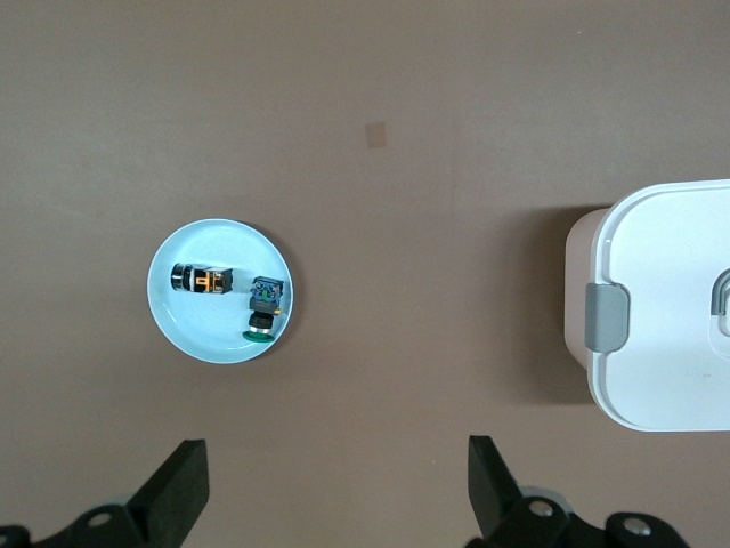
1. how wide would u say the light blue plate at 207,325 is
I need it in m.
roughly 0.183 metres
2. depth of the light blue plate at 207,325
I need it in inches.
roughly 22.6 inches
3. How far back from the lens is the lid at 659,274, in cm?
roughly 39.6 centimetres
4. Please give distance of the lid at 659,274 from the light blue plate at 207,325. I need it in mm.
roughly 509 millimetres
